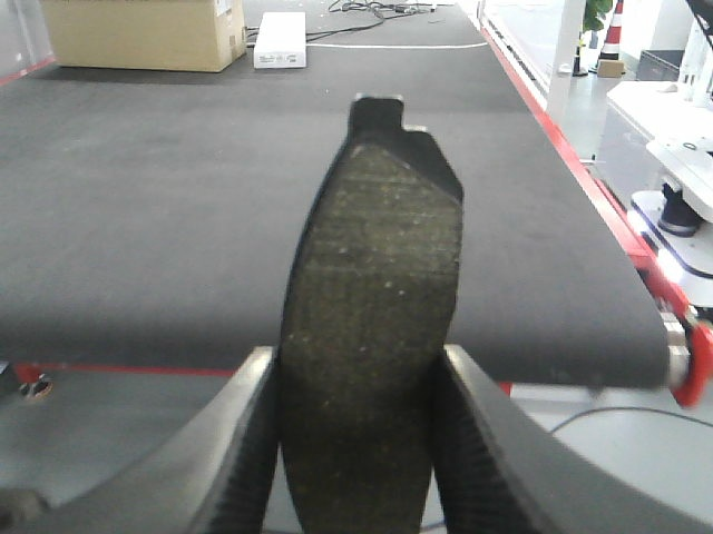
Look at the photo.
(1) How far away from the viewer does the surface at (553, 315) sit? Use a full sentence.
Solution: Looking through the camera, the surface at (553, 315) is about 60.5 centimetres away.
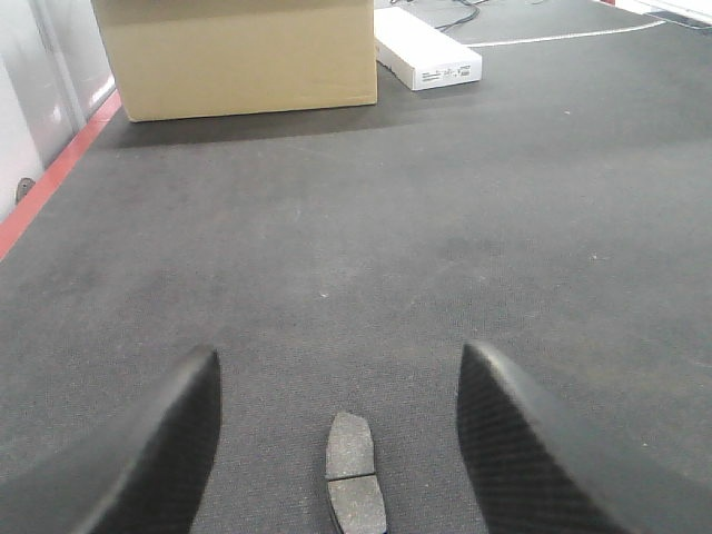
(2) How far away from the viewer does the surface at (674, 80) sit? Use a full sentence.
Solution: Looking through the camera, the surface at (674, 80) is about 97.5 centimetres away.
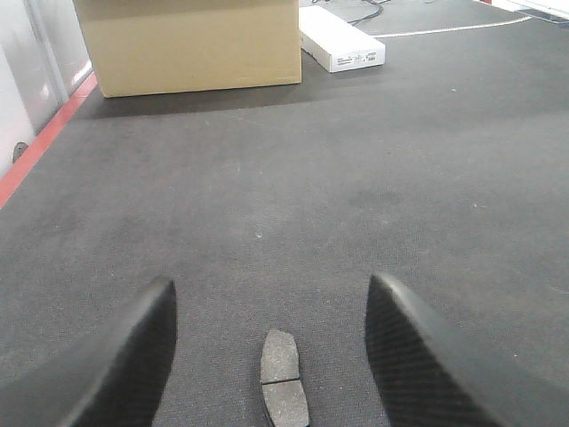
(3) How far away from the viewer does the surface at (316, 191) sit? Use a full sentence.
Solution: Looking through the camera, the surface at (316, 191) is about 61.0 centimetres away.
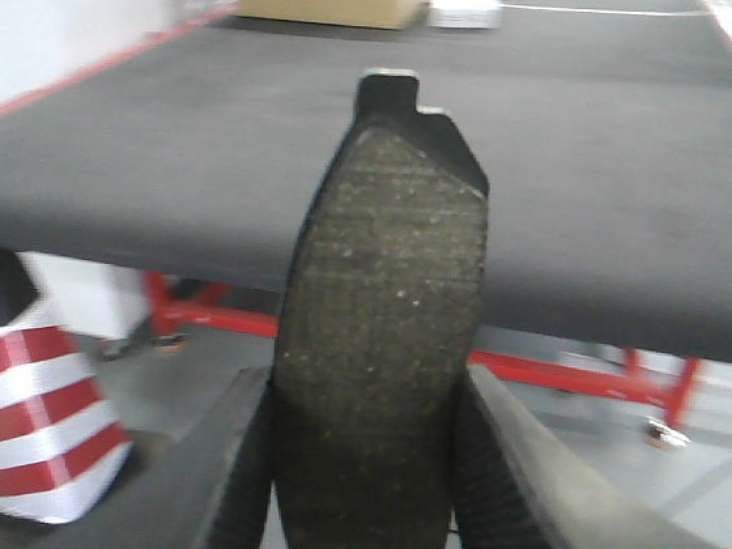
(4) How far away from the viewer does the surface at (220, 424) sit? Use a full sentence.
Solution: Looking through the camera, the surface at (220, 424) is about 10.1 centimetres away.
